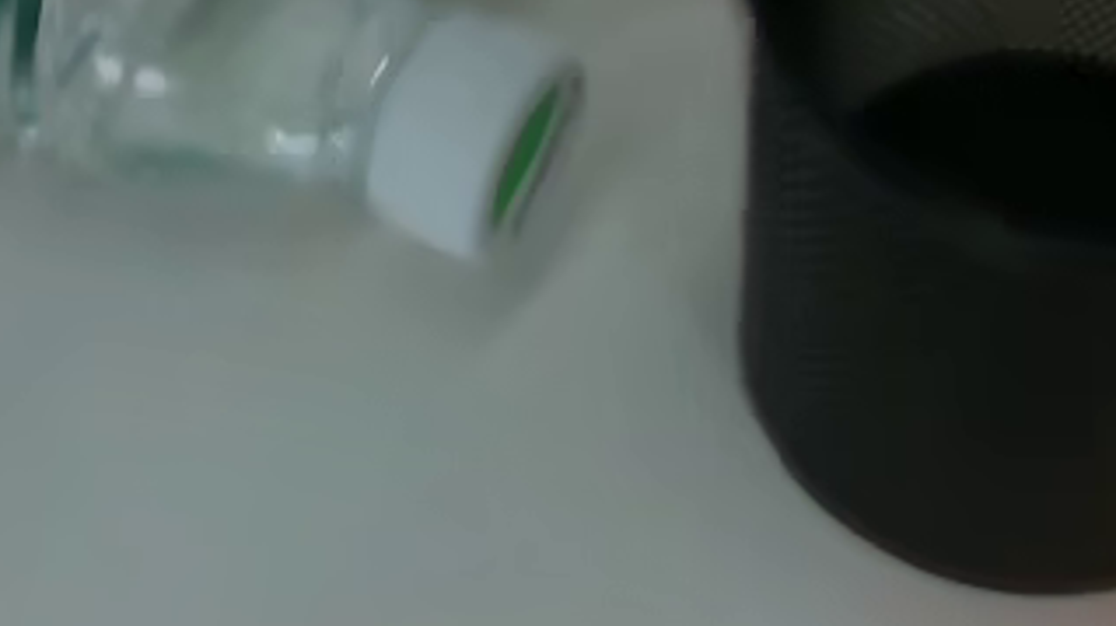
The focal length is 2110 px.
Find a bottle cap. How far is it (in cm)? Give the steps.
Position in the image: (484, 103)
Endpoints: (420, 237), (517, 24)
Apparent size = √((517 − 420)² + (237 − 24)²) = 234 px
True size ≈ 3.1 cm
Depth = focal length × true size ÷ apparent size = 2110 × 3.1 ÷ 234 = 28.0 cm
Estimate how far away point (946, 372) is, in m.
0.23
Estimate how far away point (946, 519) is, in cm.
26.6
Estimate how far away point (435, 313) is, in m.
0.32
